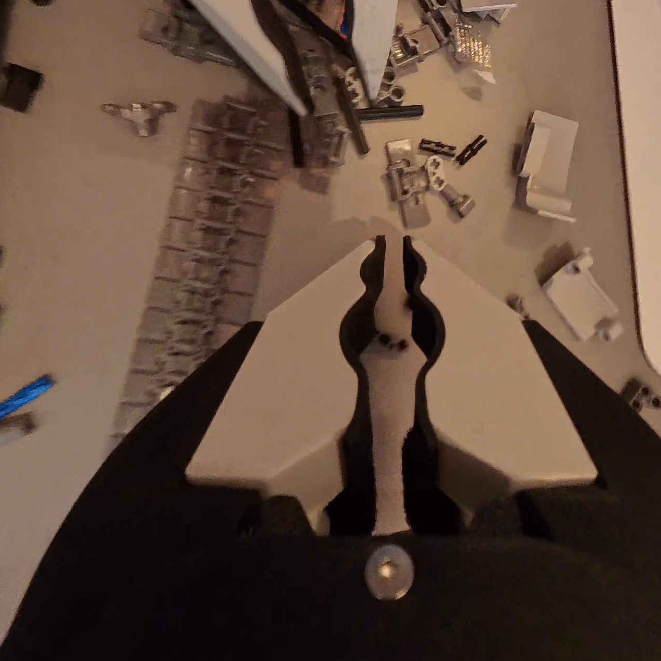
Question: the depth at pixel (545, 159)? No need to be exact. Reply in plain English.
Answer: Pixel (545, 159) lies at roughly 0.18 meters from the camera.

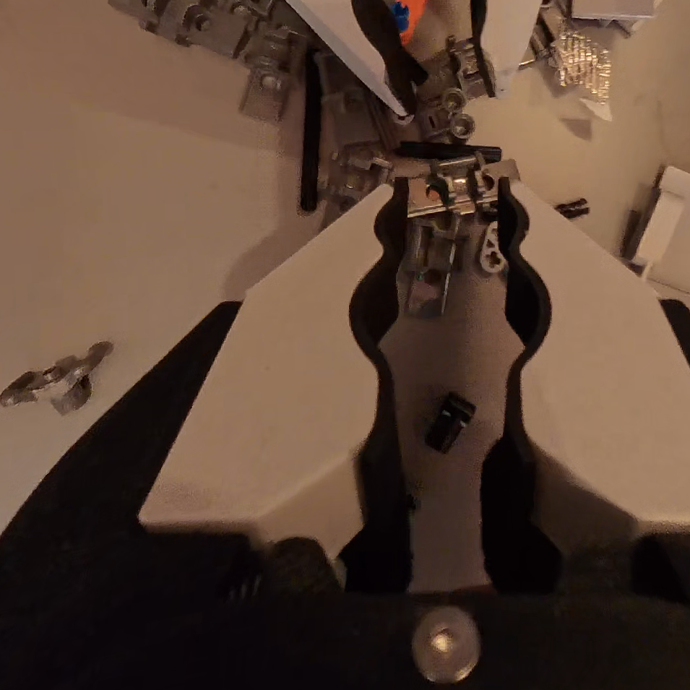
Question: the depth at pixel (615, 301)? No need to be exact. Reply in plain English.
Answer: Pixel (615, 301) lies at roughly 0.09 meters from the camera.

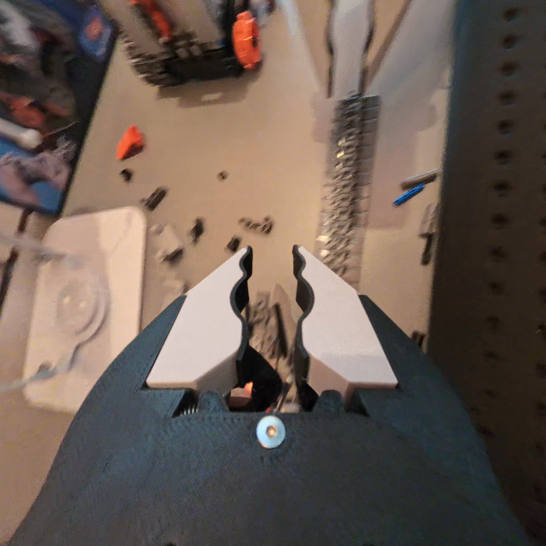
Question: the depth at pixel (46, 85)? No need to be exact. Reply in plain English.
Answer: Pixel (46, 85) lies at roughly 0.27 meters from the camera.

